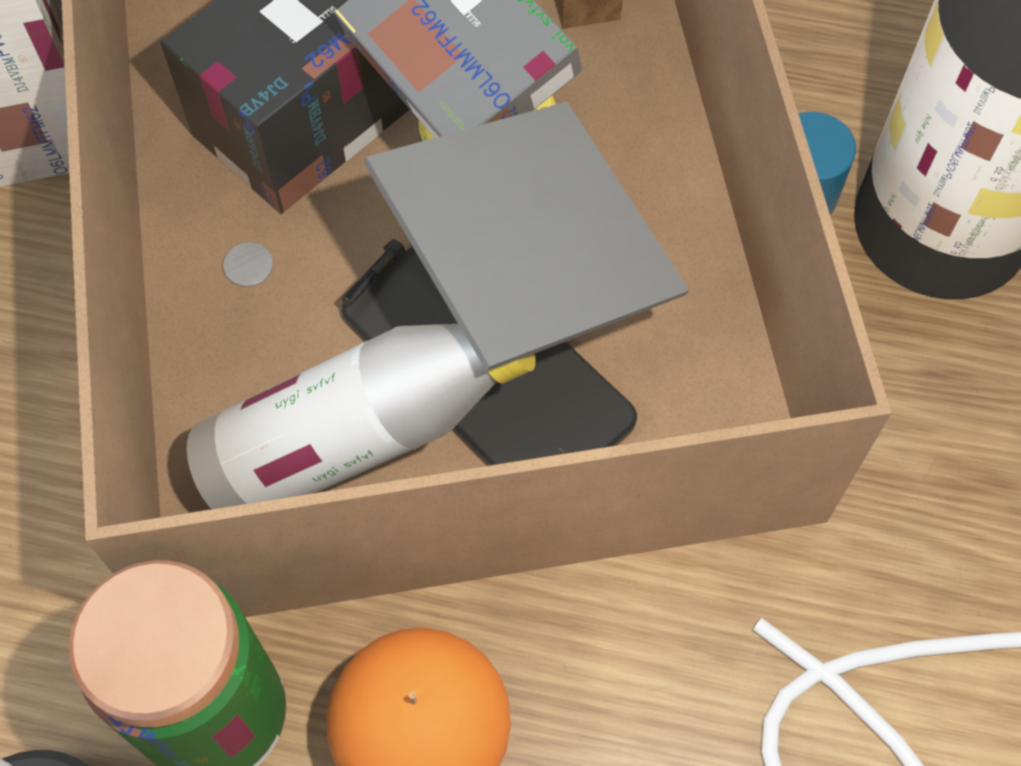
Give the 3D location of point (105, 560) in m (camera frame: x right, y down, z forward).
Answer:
(-0.152, 0.066, 0.534)

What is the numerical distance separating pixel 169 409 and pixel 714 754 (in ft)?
0.953

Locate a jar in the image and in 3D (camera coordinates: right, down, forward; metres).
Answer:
(177, 668), at (-0.115, 0.098, 0.492)

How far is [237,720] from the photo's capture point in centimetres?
52.9

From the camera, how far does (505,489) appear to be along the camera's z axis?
53.9 cm

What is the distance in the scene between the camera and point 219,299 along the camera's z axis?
0.689 meters

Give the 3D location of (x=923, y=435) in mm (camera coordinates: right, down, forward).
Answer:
(192, 24, 662)

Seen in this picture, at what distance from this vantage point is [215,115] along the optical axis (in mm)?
676

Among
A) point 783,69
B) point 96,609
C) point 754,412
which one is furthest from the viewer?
point 754,412

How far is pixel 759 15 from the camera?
2.020 ft

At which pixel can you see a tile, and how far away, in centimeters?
(525, 232), 58.6 centimeters

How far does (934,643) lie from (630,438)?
16.0cm

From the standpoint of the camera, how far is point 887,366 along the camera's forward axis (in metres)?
0.677

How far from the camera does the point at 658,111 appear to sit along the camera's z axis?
0.737m

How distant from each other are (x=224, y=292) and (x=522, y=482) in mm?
227

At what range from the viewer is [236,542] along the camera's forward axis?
1.774ft

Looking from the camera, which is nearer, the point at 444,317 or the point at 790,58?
the point at 444,317

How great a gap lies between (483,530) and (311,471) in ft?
0.253

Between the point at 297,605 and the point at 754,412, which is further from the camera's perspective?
the point at 754,412
